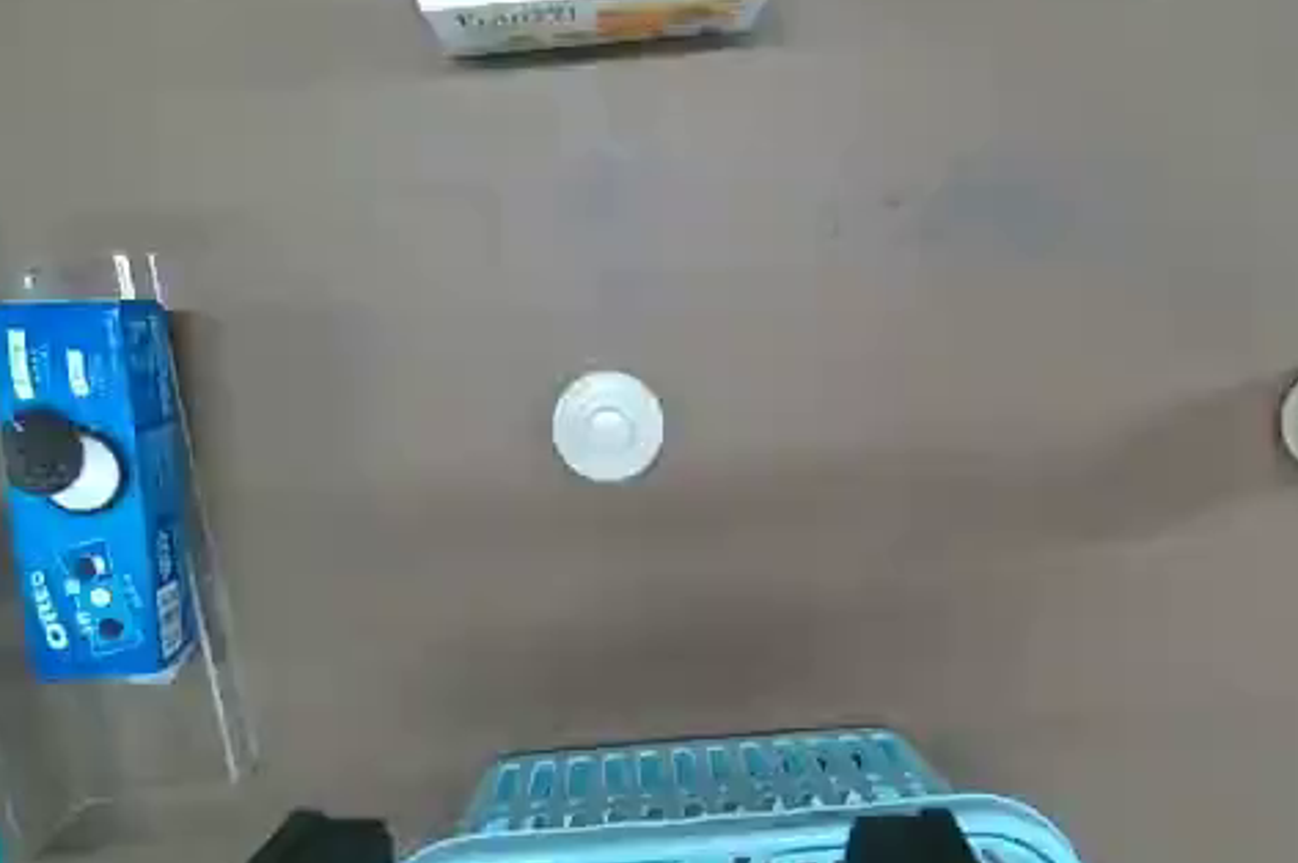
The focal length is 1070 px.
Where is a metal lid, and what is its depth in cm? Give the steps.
Position in the image: (603, 424)
Edges: (551, 427), (664, 427)
Span in the image = 664 - 551 = 113 px
Physical span ~ 6.1 cm
Depth = focal length * physical span / span in the image = 1070 * 6.1 / 113 = 57.8 cm
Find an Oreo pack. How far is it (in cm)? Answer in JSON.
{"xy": [81, 487], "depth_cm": 48.3}
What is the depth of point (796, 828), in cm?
44.1
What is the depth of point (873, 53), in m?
0.560
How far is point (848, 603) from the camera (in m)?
0.613
